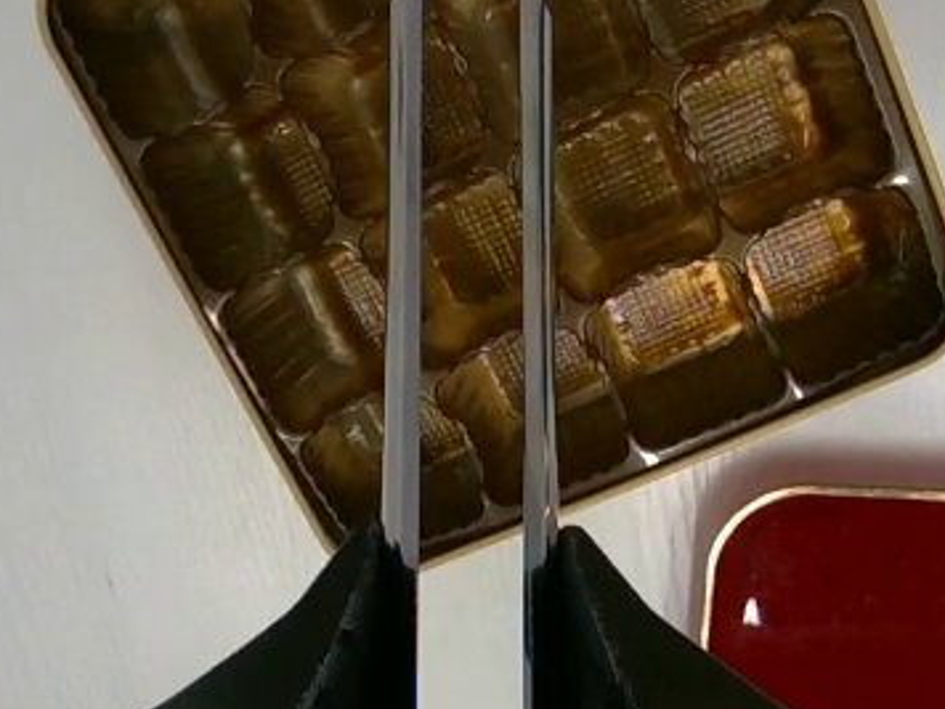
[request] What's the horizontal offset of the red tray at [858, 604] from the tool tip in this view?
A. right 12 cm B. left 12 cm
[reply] A.
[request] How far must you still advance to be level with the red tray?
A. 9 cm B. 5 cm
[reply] A.
